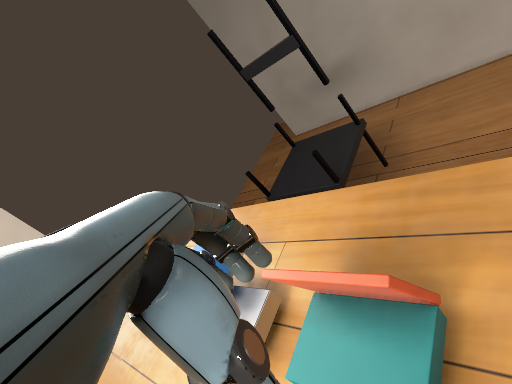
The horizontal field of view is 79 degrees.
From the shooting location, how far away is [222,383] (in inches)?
4.22

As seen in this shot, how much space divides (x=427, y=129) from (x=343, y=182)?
104.8cm

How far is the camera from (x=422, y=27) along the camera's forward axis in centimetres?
204.2

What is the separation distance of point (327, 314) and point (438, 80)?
246.2cm

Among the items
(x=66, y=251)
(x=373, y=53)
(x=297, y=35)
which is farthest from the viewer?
(x=373, y=53)

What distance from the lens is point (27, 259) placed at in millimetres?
65

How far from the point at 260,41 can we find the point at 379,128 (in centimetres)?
121.3

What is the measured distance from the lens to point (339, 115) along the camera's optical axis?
2850 mm

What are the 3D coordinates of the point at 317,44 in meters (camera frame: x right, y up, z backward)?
(0.478, 1.146, -2.424)

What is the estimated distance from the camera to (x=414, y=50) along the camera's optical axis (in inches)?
85.36

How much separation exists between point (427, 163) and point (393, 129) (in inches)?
20.21

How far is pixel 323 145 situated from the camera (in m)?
1.607

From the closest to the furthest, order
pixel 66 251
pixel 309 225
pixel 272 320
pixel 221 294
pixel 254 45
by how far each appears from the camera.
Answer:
pixel 66 251, pixel 221 294, pixel 272 320, pixel 309 225, pixel 254 45

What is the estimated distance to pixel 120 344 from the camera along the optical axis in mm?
697

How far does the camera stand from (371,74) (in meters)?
2.428

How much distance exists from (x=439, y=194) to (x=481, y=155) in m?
1.515

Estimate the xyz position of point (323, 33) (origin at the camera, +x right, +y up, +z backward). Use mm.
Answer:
(506, 1188, -2339)

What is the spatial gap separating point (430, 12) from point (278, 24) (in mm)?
1049

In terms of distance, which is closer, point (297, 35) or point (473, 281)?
point (473, 281)

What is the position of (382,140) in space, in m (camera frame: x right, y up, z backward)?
(0.904, 0.368, -2.230)

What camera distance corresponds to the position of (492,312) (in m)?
0.282

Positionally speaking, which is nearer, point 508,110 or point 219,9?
point 508,110

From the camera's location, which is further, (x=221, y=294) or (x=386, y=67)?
(x=386, y=67)
